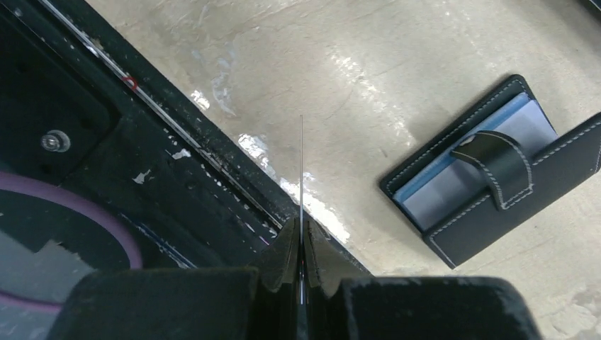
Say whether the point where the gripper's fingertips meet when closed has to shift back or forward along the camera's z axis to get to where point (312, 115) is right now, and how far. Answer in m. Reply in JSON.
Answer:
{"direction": "forward", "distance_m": 0.039}

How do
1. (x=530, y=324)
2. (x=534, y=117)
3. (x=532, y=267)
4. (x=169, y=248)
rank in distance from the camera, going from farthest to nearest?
(x=532, y=267) > (x=169, y=248) > (x=534, y=117) > (x=530, y=324)

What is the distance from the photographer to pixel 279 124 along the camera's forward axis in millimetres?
188

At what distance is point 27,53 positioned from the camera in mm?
162

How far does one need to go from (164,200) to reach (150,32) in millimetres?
100

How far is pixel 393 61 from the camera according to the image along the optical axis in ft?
0.583

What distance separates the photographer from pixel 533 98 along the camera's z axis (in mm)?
179

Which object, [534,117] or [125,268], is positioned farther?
[125,268]

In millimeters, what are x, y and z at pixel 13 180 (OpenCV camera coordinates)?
(-176, 4, 184)

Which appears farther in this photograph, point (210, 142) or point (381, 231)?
point (381, 231)

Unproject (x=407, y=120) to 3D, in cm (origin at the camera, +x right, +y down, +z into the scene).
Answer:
(6.3, -3.3, 18.9)

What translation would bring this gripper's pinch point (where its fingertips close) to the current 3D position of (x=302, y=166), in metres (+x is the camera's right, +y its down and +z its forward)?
(0.000, -0.031, 0.050)

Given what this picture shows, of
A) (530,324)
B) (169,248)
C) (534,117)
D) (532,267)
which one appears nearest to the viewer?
(530,324)

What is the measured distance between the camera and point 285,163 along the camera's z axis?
197mm

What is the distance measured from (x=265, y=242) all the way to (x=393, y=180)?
0.312 feet

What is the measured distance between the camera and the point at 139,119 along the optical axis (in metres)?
0.182

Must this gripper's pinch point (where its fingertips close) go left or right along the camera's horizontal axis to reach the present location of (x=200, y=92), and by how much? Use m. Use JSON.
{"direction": "left", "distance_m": 0.060}

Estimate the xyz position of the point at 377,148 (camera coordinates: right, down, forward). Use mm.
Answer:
(45, -16, 195)

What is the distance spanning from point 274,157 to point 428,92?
102mm

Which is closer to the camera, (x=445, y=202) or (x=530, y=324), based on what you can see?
(x=530, y=324)

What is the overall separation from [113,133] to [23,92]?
4.8cm

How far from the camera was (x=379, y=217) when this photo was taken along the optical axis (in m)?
0.211

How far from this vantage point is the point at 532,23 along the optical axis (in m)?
0.173

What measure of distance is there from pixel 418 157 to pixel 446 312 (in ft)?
0.566

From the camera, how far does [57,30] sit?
0.540 feet

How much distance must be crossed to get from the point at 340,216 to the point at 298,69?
0.099 metres

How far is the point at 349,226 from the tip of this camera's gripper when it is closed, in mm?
73
